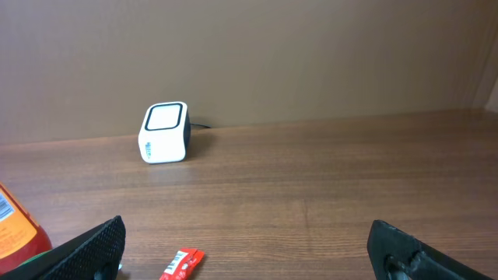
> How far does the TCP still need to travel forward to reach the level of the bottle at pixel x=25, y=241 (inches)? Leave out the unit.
5.0
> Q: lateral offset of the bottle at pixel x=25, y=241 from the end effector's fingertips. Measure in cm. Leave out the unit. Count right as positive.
-24.1
